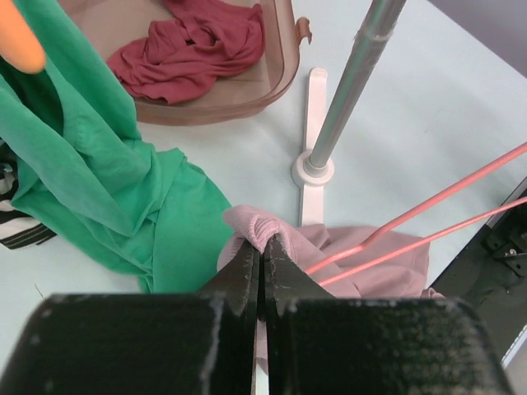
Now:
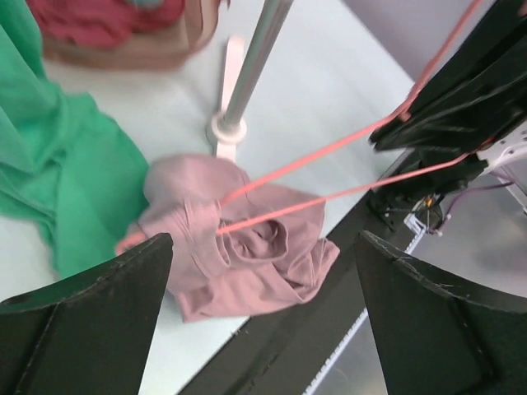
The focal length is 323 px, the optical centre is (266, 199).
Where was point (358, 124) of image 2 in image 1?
[464, 147]
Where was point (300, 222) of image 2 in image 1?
[401, 271]
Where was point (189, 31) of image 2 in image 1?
[271, 72]
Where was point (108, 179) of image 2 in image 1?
[197, 234]
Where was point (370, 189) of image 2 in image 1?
[485, 225]
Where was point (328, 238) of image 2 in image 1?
[434, 288]
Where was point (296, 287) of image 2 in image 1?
hidden
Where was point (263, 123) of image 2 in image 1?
[352, 158]
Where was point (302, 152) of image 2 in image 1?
[398, 186]
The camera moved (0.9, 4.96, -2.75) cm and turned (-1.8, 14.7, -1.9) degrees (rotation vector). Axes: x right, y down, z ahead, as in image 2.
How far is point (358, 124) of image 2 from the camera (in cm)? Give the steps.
Match in image 1: (464, 147)
Lens distortion: small
With the camera's turn undone = (464, 147) rotated by (1.8, -14.7, 1.9) degrees = (366, 147)
Shift in y = 147 − 124 = 23 px
Pixels from centre = 147 − 199 = -52 px
Depth = (focal length × move down − pixels from centre × move ahead) / shift = (323 × 4.96 − (-52) × (-2.75)) / 23 = (1602.08 − 143) / 23 = 1459.08 / 23 = 63.4 cm
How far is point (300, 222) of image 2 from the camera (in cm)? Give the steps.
Match in image 1: (401, 271)
Lens distortion: small
With the camera's turn undone = (401, 271) rotated by (1.8, -14.7, 1.9) degrees = (309, 259)
Shift in y = 259 − 222 = 37 px
Pixels from centre = 259 − 199 = 60 px
Depth = (focal length × move down − pixels from centre × move ahead) / shift = (323 × 4.96 − 60 × (-2.75)) / 37 = (1602.08 − (-165)) / 37 = 1767.08 / 37 = 47.8 cm
